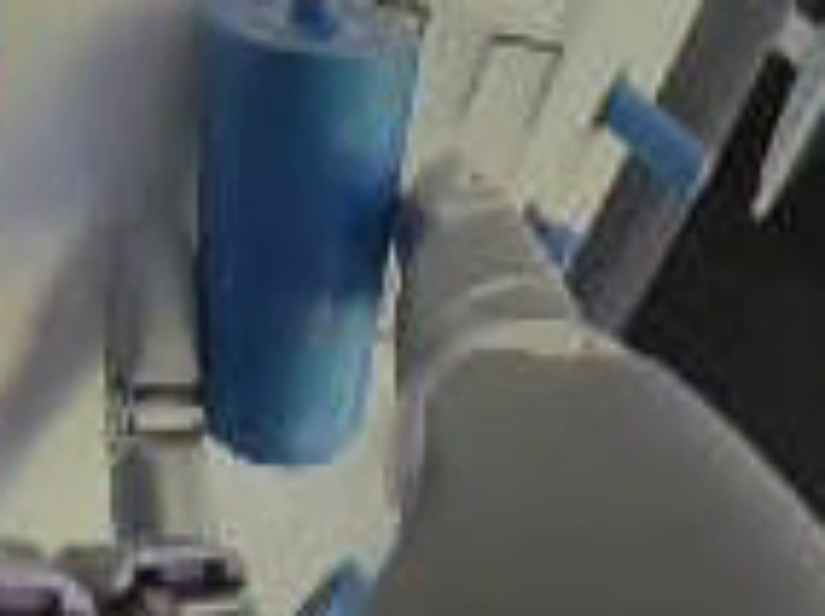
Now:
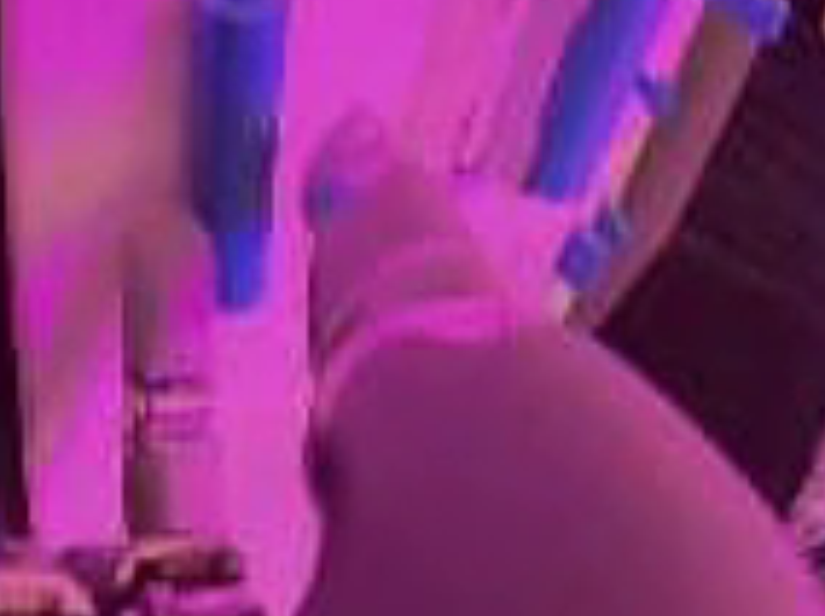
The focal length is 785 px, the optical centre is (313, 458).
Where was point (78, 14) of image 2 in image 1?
out of view
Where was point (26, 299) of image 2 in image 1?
out of view
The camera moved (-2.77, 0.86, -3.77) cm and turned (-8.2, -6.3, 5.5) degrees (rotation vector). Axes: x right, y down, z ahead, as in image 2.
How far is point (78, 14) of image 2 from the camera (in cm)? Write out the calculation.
Match in image 1: out of view, so can't triangulate
Depth by eye ≈ 9.6 cm
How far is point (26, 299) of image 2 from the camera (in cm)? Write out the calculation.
Match in image 1: out of view, so can't triangulate
Depth by eye ≈ 11.6 cm
